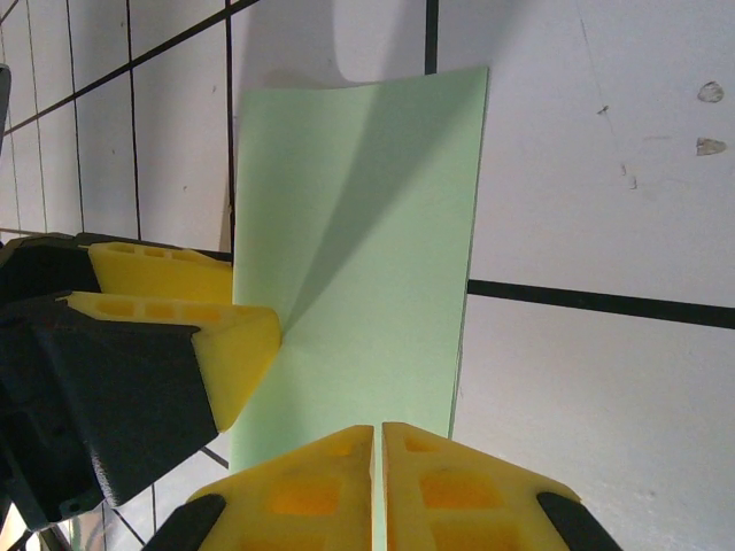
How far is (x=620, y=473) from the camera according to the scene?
99 mm

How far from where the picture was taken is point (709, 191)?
0.276 feet

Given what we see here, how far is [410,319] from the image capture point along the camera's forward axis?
134 mm

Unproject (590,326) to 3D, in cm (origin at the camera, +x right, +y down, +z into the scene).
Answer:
(5.0, 1.0, 10.1)

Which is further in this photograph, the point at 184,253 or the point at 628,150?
the point at 184,253

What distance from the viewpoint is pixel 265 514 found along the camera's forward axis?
6.1 cm

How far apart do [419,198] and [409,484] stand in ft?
0.269

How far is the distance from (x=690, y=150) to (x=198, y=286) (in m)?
0.167

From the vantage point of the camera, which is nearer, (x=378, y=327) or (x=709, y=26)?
(x=709, y=26)

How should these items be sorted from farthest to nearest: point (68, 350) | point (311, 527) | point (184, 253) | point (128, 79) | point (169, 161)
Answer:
point (128, 79) → point (169, 161) → point (184, 253) → point (68, 350) → point (311, 527)

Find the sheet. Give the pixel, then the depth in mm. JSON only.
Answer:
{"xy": [368, 230], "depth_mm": 142}

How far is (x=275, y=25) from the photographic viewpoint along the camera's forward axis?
0.164 m

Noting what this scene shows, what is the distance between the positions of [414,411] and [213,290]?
0.330 feet

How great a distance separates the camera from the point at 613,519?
0.330ft

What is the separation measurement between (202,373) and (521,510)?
9.4 centimetres

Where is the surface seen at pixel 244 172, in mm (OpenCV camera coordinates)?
(-50, -44, 185)

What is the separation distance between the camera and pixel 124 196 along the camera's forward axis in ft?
0.888

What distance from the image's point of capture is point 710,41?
82mm
